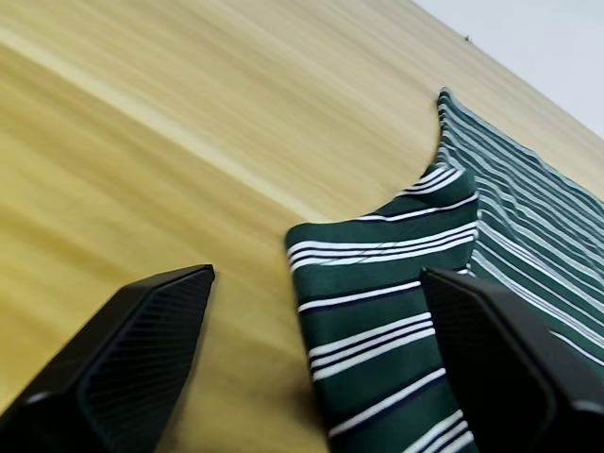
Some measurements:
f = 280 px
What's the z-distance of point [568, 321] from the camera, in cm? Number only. 17.2
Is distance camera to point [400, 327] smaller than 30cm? yes
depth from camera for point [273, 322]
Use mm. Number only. 100
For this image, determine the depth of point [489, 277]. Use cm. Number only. 16.4
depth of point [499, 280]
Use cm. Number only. 16.6
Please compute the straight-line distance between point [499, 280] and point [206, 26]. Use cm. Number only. 24.6
